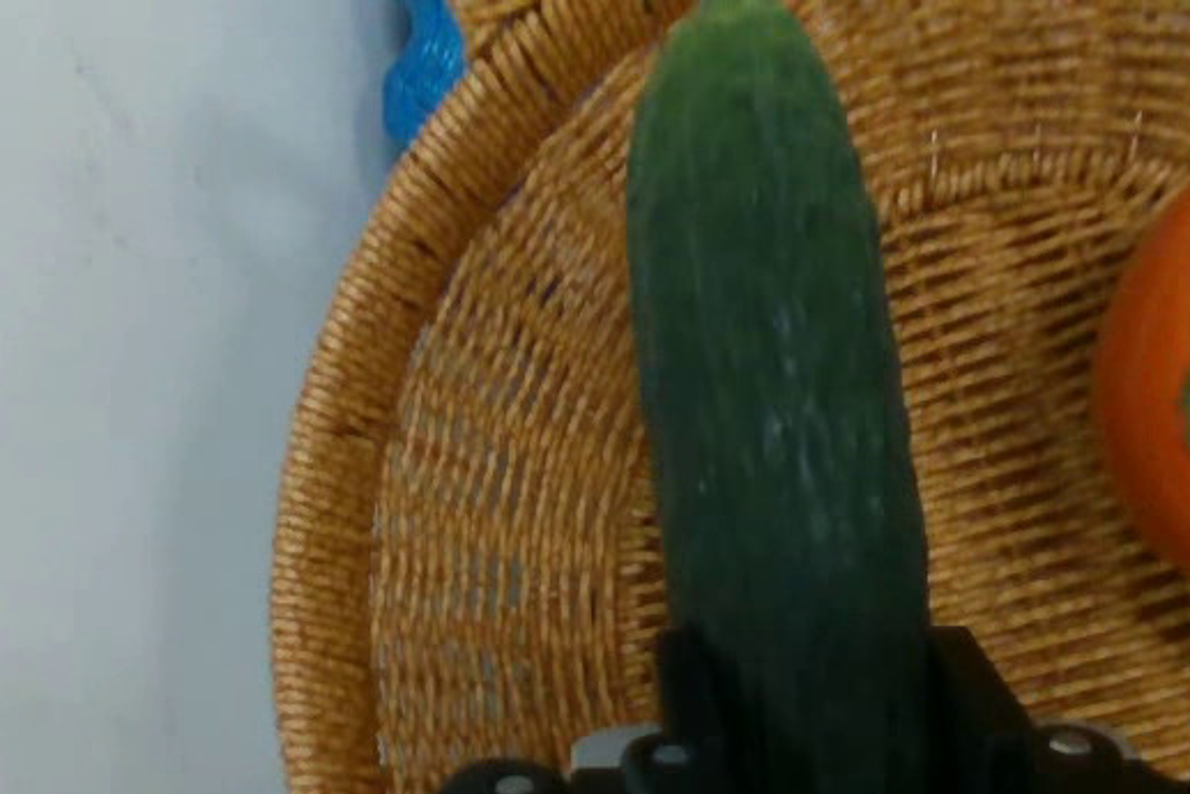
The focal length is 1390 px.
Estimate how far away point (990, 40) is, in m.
0.278
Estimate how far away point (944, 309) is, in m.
0.282
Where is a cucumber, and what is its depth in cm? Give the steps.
Position in the image: (765, 344)
Edges: (654, 484), (907, 448)
Span in the image = √((907 − 654)² + (484 − 448)²) = 256 px
Physical span ≈ 3.4 cm
Depth = focal length × physical span / span in the image = 1390 × 3.4 / 256 = 18.5 cm
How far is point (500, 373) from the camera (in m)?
0.303
